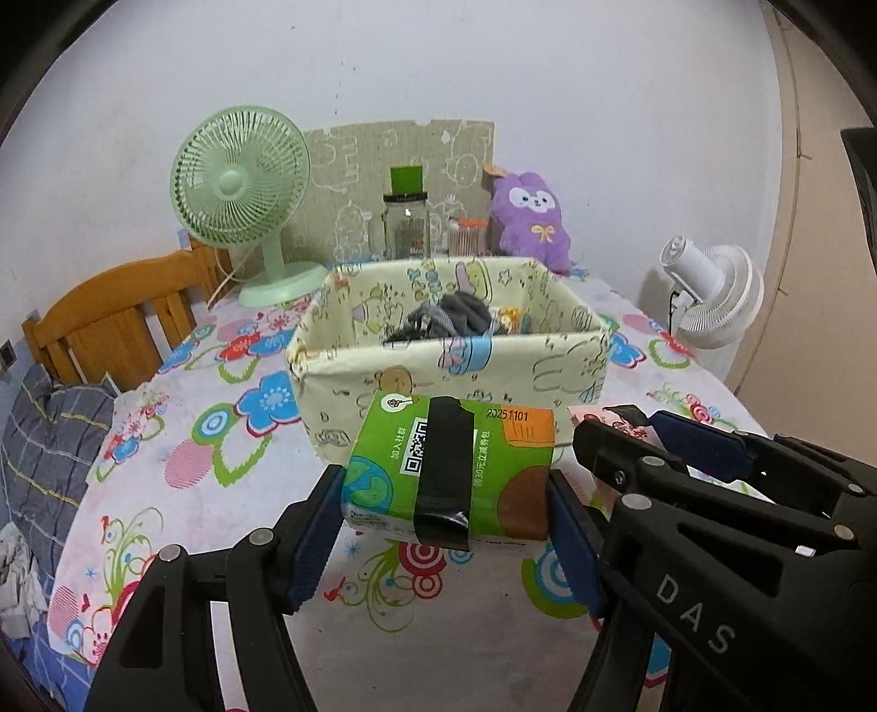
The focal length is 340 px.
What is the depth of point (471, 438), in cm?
11.9
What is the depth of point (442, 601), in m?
0.157
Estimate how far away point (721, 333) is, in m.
0.560
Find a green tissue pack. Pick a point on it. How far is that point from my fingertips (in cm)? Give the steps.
Where the fingertips would meet: pixel (441, 470), depth ≈ 13.1 cm
Green tissue pack: pixel (450, 471), depth ≈ 11.1 cm
Forward = object depth - fingertip depth = 11.1 - 13.1 = -2.0 cm
Right of the fingertips ≈ 0.3 cm
Down from the fingertips ≈ -0.5 cm
Straight-line distance = √(forward² + right² + down²) = √((-2.0)² + 0.3² + (-0.5)²) = 2.1 cm
